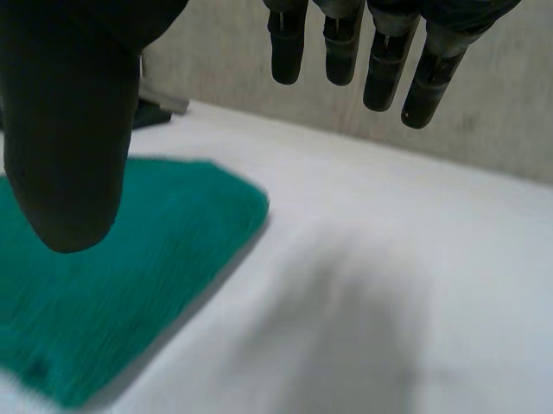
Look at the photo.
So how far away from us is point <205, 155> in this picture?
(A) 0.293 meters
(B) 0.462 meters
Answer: B
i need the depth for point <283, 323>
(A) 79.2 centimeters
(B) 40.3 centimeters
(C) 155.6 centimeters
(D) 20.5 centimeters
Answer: D
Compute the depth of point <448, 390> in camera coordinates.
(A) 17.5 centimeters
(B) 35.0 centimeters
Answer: A
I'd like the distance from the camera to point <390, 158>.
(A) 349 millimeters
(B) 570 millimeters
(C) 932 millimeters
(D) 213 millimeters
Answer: B
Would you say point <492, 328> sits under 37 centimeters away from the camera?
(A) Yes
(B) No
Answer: A
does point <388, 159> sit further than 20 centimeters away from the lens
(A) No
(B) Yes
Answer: B
